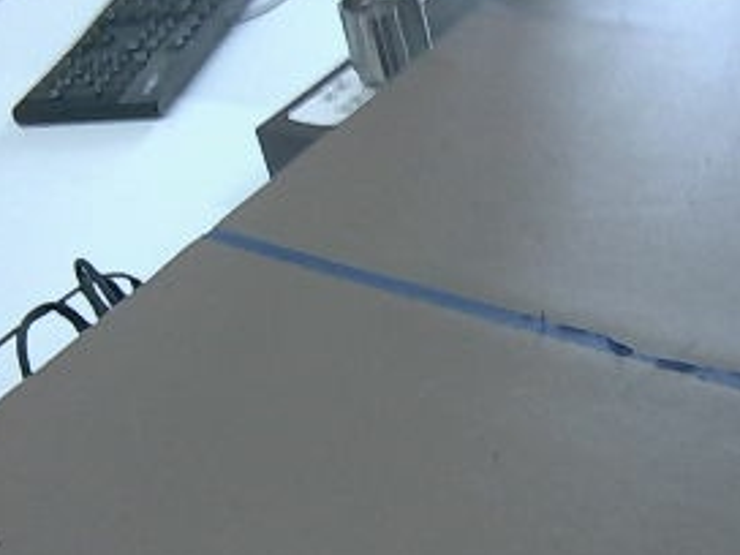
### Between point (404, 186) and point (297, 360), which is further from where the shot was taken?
Point (404, 186)

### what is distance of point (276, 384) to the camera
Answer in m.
0.598m

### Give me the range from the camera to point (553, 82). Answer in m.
0.784m

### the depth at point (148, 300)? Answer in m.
0.679m

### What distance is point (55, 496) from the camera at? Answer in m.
0.567m

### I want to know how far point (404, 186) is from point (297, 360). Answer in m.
0.154m

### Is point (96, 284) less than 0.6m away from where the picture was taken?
No

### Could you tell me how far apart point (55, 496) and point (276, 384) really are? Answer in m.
0.108m

